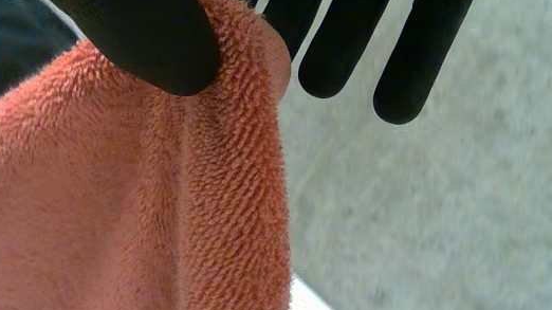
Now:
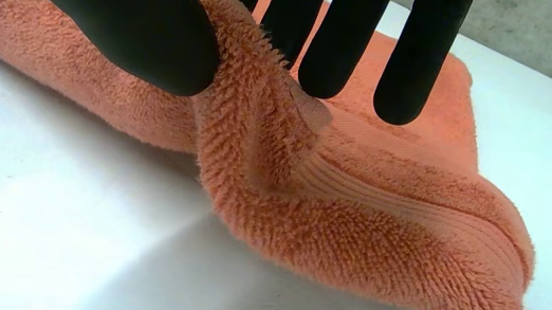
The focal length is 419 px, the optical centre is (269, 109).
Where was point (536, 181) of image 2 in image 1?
out of view
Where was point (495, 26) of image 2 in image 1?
out of view
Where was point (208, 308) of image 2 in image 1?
out of view
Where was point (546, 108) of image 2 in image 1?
out of view
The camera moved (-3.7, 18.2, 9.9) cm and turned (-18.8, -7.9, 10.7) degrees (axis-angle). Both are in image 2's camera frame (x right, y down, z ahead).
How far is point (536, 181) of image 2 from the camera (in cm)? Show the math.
Match in image 1: out of view, so can't triangulate
Estimated depth ≈ 31.8 cm
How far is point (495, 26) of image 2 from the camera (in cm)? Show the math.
Match in image 1: out of view, so can't triangulate
Estimated depth ≈ 59.1 cm
